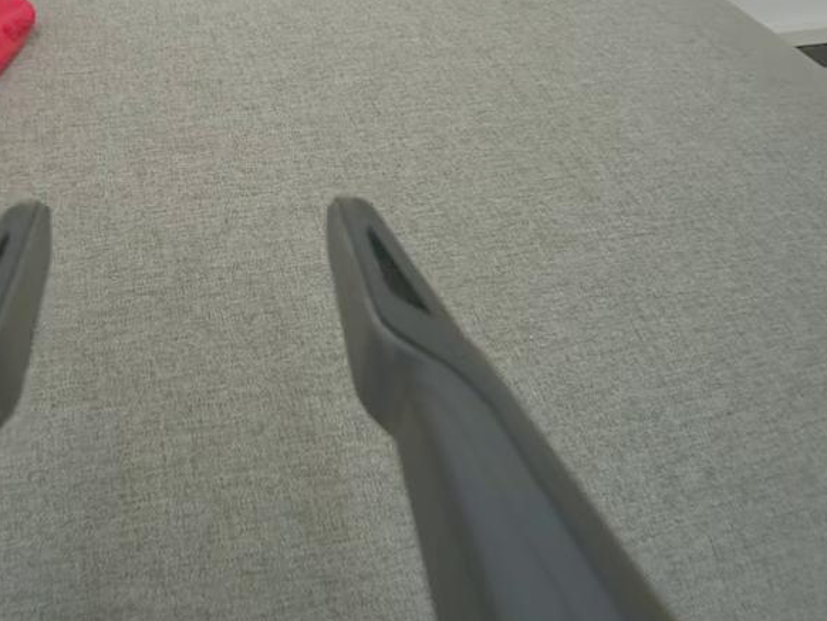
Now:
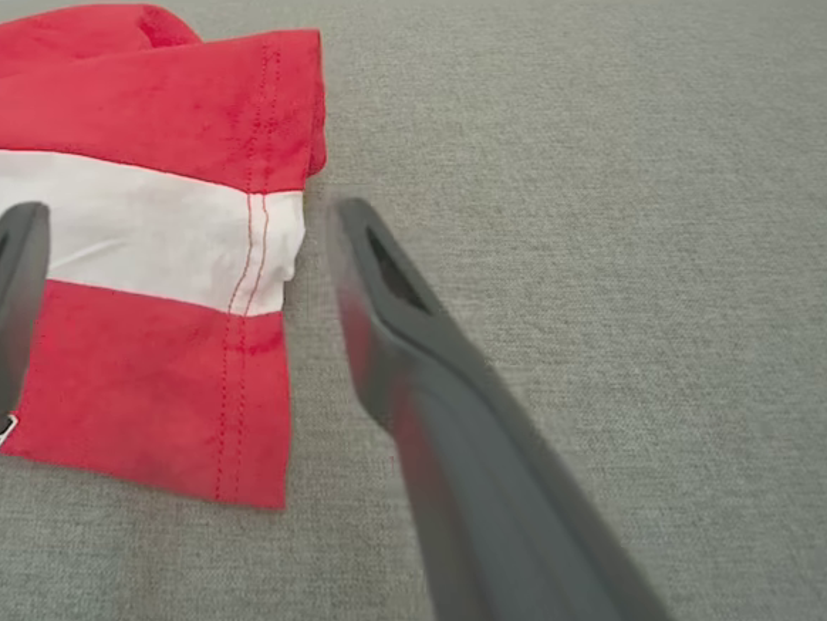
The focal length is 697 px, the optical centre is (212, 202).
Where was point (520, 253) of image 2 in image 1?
[234, 116]
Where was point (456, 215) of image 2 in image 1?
[183, 90]
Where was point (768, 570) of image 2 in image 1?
hidden
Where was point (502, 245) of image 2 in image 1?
[219, 111]
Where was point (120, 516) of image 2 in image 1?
out of view
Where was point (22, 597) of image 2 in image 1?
out of view
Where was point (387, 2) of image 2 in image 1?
out of view
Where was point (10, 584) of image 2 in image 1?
out of view
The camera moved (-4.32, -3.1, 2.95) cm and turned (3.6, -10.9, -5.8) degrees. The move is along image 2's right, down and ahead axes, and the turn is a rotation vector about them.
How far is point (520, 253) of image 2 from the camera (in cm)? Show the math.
Same point in image 1: (234, 116)
Lens distortion: small
Corrected for the turn = (234, 116) rotated by (-3.6, 10.9, 5.8) degrees = (375, 168)
Shift in x = 375 - 520 = -145 px
Pixels from centre = 375 - 212 = 163 px
Depth = (focal length * move right - pixels from centre * move ahead) / shift = (697 * (-4.32) - 163 * 2.95) / (-145) = (-3011.04 - 480.85) / (-145) = -3491.89 / (-145) = 24.1 cm
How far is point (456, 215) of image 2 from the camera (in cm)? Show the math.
Same point in image 1: (183, 90)
Lens distortion: small
Corrected for the turn = (183, 90) rotated by (-3.6, 10.9, 5.8) degrees = (325, 138)
Shift in x = 325 - 456 = -131 px
Pixels from centre = 325 - 212 = 113 px
Depth = (focal length * move right - pixels from centre * move ahead) / shift = (697 * (-4.32) - 113 * 2.95) / (-131) = (-3011.04 - 333.35) / (-131) = -3344.39 / (-131) = 25.5 cm
